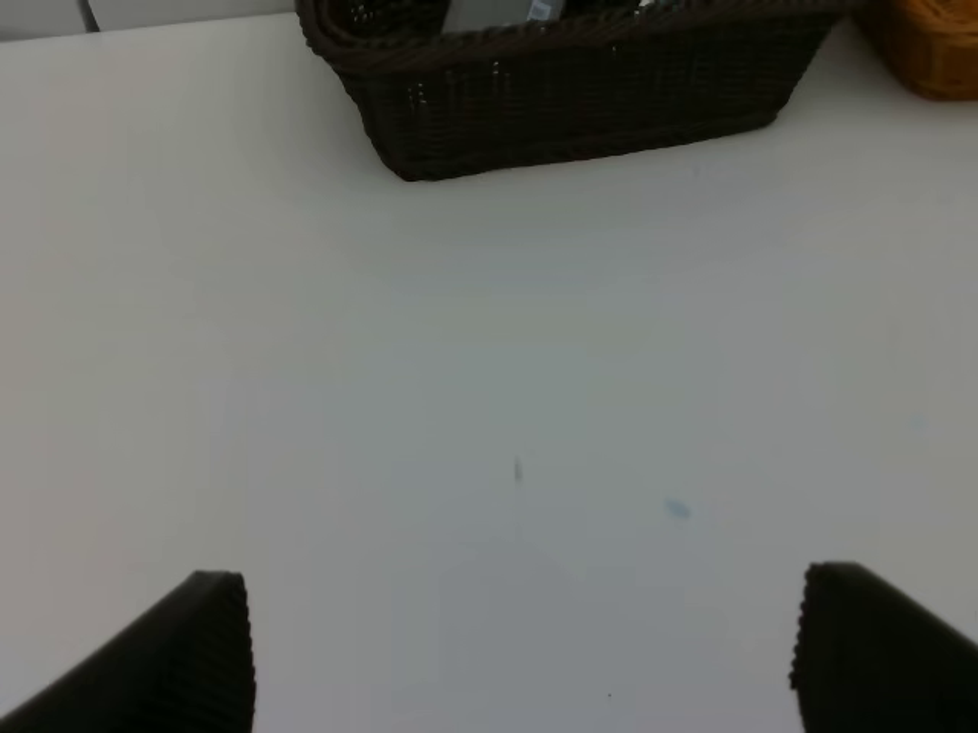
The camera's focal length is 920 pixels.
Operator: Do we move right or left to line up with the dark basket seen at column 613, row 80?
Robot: Right
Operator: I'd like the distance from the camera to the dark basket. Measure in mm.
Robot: 511 mm
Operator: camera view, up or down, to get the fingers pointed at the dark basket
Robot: Up
